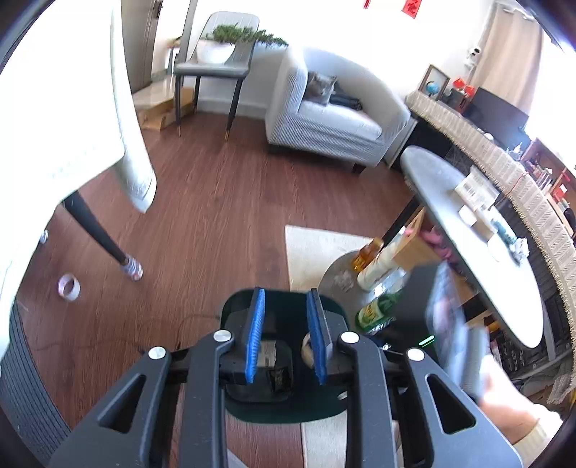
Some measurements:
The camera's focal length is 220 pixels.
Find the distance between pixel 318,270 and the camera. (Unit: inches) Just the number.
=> 30.2
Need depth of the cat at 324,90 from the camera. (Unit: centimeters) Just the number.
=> 82.9
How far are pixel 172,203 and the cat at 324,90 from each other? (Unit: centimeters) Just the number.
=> 81.9
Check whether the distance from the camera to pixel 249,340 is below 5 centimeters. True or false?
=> False.
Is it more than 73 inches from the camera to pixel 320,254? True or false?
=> False.
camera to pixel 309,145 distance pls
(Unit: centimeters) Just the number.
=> 107.0
